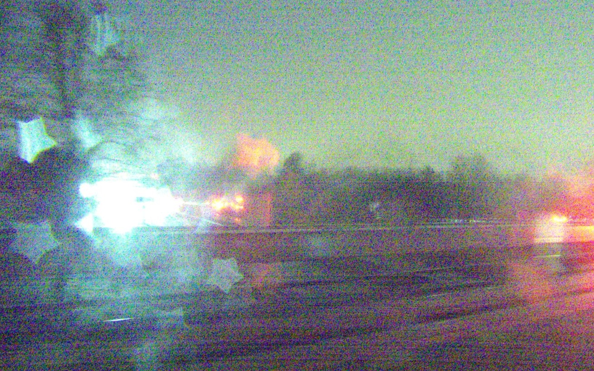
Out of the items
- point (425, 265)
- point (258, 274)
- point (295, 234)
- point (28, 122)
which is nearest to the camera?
point (258, 274)

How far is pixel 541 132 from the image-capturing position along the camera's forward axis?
167 inches

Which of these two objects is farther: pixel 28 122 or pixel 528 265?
pixel 28 122

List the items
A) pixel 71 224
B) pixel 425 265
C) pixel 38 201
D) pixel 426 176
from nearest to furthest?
1. pixel 425 265
2. pixel 38 201
3. pixel 71 224
4. pixel 426 176

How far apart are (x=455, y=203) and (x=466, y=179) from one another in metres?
3.90

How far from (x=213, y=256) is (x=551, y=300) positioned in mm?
3260

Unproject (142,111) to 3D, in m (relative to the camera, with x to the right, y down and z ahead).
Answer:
(-6.10, -2.80, 18.39)

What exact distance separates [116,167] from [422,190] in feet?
163

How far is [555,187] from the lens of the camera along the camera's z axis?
4.29 meters

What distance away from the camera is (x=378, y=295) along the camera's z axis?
3.89 metres

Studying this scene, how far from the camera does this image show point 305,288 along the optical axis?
4.30 meters

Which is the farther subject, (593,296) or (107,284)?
(593,296)

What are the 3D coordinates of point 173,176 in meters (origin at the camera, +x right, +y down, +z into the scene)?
(-6.39, -0.43, 24.01)

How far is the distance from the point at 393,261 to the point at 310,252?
76 cm

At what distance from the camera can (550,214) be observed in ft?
13.8

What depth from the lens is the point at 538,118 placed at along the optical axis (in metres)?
4.31

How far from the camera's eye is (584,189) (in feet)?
13.8

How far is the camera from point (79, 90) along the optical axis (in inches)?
790

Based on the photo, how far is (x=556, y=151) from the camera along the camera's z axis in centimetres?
427

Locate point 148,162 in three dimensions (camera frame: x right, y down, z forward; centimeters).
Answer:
(-726, -106, 2269)

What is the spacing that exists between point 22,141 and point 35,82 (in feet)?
8.31

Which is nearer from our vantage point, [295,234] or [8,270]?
[8,270]

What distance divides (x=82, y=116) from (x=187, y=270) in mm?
20355
